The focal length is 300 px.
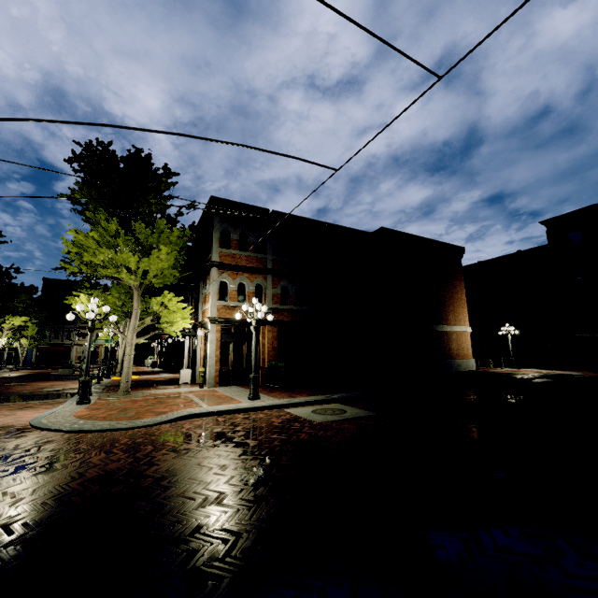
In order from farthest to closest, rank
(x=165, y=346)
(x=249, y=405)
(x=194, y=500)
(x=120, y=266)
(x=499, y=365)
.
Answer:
(x=499, y=365), (x=165, y=346), (x=120, y=266), (x=249, y=405), (x=194, y=500)

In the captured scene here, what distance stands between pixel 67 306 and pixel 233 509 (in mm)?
61597

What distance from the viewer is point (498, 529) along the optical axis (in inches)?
121

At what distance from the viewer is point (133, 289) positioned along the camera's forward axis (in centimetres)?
1427

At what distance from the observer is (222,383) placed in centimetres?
1488

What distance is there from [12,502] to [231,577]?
338cm

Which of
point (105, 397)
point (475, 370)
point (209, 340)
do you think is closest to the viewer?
point (105, 397)

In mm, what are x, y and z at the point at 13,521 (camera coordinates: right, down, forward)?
(-3198, 2497, 3350)

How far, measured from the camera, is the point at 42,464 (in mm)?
5090

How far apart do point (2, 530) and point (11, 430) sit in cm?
589

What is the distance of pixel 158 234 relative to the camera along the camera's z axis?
12.7 meters

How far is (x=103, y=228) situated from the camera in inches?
500

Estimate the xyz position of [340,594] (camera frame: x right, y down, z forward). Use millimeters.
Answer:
(317, 2252, 2277)

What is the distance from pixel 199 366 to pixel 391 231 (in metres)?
16.0

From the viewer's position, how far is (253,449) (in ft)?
18.6

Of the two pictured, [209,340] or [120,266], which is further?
[209,340]

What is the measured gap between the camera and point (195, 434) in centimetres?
682

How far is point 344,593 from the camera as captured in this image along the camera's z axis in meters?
2.29

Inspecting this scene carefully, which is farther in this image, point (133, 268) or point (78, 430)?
point (133, 268)

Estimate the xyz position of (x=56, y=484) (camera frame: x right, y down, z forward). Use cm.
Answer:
(-348, 267, 430)

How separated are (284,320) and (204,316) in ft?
14.9

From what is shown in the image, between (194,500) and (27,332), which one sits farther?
(27,332)

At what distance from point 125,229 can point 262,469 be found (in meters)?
13.2
